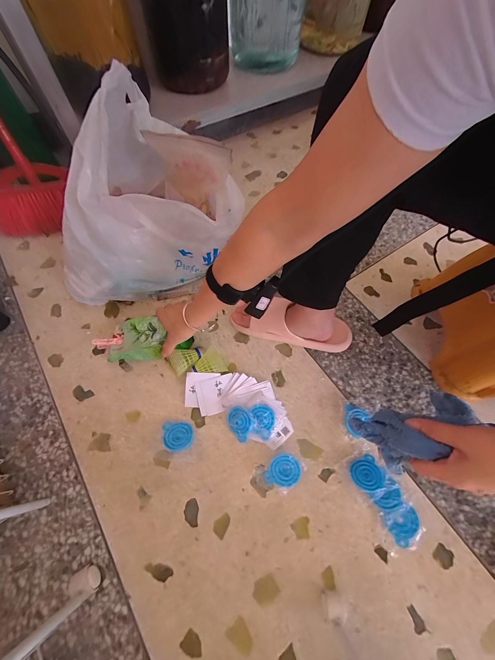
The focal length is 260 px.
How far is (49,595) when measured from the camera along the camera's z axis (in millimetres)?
408

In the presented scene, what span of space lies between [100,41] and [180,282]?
2.017ft

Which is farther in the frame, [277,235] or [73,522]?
[73,522]

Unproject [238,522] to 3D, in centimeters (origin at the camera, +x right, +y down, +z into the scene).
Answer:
(-1.5, 33.4, 45.5)

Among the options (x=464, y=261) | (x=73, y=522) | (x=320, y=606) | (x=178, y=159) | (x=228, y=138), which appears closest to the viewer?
(x=320, y=606)

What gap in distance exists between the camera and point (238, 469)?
494mm

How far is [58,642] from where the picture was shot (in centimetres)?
39.1

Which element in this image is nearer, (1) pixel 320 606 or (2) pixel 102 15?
(1) pixel 320 606

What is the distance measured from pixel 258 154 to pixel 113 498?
1.076 meters

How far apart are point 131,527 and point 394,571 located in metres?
0.442

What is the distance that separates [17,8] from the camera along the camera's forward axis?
42.8 cm

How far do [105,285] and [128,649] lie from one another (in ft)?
1.995

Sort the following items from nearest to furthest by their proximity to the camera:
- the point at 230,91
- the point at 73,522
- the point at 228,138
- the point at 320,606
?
the point at 320,606, the point at 73,522, the point at 230,91, the point at 228,138

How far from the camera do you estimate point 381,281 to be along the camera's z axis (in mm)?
692

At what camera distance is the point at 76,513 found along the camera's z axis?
455mm

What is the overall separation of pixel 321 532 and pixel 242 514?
0.460 ft

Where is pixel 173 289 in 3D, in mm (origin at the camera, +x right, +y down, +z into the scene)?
(-180, -99, 643)

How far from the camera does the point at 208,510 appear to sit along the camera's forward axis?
46.2cm

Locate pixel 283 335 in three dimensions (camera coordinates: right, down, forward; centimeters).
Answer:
(7.9, 1.3, 57.6)

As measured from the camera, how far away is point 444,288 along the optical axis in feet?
1.269

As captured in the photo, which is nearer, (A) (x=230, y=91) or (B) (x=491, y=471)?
(B) (x=491, y=471)

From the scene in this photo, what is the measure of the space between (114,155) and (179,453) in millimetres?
666

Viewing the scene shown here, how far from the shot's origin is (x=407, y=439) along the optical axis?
305 mm
